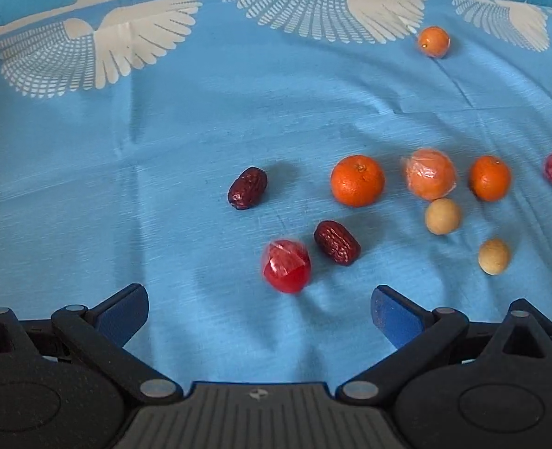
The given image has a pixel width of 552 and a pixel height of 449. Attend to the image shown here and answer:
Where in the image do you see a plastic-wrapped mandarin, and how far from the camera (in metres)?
[431, 173], 0.224 metres

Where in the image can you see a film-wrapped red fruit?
(286,266)

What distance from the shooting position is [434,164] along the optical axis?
22.3 cm

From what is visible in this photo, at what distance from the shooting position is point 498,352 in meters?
0.068

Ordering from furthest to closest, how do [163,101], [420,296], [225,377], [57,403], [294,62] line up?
1. [294,62]
2. [163,101]
3. [420,296]
4. [225,377]
5. [57,403]

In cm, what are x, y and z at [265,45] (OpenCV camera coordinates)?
(-0.9, -17.8, 31.3)

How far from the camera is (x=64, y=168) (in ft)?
0.799

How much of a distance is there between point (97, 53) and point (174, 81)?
0.116 metres

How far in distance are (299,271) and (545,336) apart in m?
0.139

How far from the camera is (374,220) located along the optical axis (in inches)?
9.22

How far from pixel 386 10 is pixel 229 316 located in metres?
0.396

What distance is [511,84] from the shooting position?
31.4 centimetres

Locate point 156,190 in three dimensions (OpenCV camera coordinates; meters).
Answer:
(-0.086, -0.024, 0.239)

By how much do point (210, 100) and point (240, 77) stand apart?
1.50 inches

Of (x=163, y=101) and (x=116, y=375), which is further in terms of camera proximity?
(x=163, y=101)

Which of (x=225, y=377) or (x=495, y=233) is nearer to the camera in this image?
(x=225, y=377)

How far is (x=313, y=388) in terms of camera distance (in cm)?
6.3

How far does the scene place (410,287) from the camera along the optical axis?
21.3 centimetres

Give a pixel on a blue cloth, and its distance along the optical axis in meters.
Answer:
(86, 182), 0.239 meters

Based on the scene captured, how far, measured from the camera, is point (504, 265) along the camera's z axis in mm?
210
